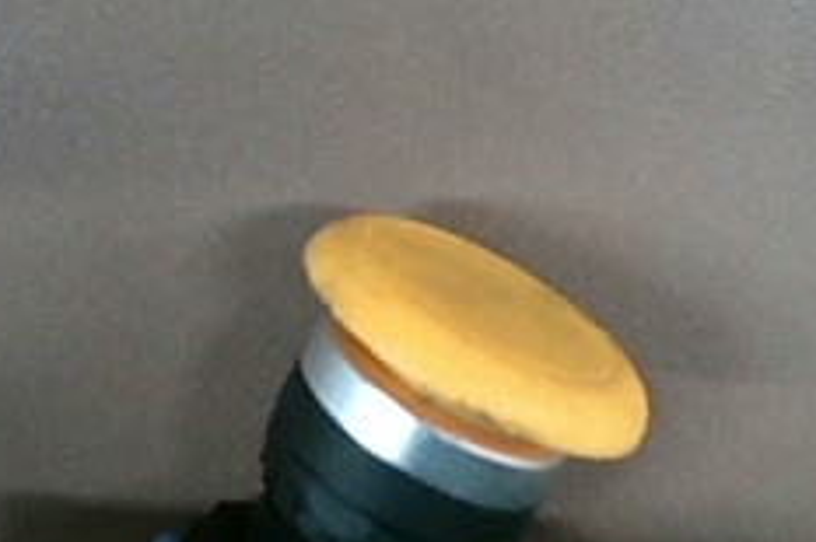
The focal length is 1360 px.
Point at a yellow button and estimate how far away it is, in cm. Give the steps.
Pixel: (485, 344)
Opposite edges: (316, 238), (640, 440)
Apparent size = √((640 - 316)² + (440 - 238)²) = 382 px
Physical size ≈ 3.7 cm
Depth = focal length × physical size / apparent size = 1360 × 3.7 / 382 = 13.2 cm
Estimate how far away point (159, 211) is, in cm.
16.2
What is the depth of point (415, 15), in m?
0.155
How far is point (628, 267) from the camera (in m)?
0.155
